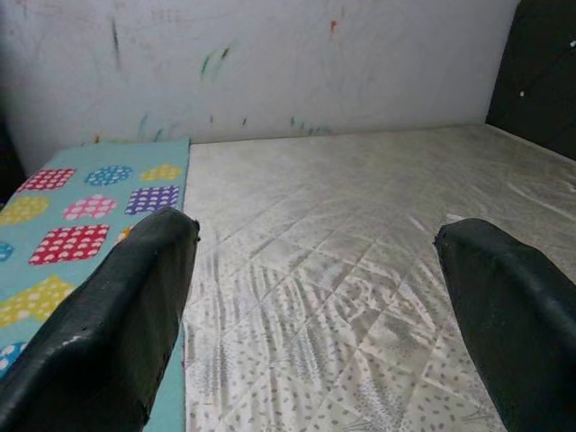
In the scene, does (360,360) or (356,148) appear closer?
(360,360)

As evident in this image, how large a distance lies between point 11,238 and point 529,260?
0.986 m

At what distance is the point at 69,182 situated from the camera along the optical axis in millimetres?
1018

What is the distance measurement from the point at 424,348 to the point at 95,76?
48.58 inches

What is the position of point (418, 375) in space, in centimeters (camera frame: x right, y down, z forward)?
(18.5, 23.4, 51.9)

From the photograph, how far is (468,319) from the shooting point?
0.089 metres

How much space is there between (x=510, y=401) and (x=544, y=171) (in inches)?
51.46

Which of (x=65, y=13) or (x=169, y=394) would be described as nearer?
(x=169, y=394)

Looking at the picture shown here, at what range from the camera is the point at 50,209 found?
0.897 meters

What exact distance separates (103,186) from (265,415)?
31.07 inches

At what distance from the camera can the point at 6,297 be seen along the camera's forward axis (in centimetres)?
64.8

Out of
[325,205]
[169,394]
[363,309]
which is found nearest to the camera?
[169,394]

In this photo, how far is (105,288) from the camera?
6.2 cm

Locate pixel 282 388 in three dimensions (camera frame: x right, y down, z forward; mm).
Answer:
(-11, 245, 505)

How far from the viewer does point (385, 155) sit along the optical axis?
122.2 cm

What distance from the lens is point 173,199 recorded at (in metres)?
0.949

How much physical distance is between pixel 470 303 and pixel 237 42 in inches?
50.96

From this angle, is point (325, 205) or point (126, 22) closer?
point (325, 205)

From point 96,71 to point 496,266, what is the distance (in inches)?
53.85

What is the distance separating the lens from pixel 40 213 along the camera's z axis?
88.1 centimetres

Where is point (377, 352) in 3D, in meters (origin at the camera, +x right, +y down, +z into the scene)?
(0.134, 0.213, 0.553)

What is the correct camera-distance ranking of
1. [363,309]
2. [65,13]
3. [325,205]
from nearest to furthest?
[363,309] → [325,205] → [65,13]

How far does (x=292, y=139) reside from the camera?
4.405ft
